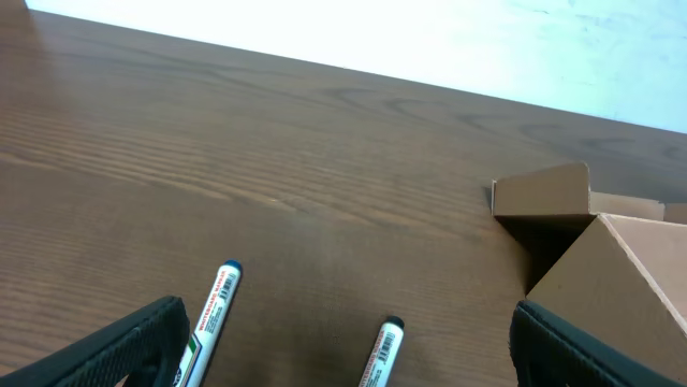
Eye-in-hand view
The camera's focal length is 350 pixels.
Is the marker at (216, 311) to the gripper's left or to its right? Relative to the end effector, the marker at (216, 311) falls on the left.
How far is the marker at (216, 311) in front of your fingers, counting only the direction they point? Along the gripper's pointing direction, the marker at (216, 311) lies ahead of the fingertips by 98 mm.
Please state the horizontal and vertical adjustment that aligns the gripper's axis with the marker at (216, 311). To line the gripper up with the marker at (216, 311) in its own frame, it should move 84 mm to the left and 95 mm down.
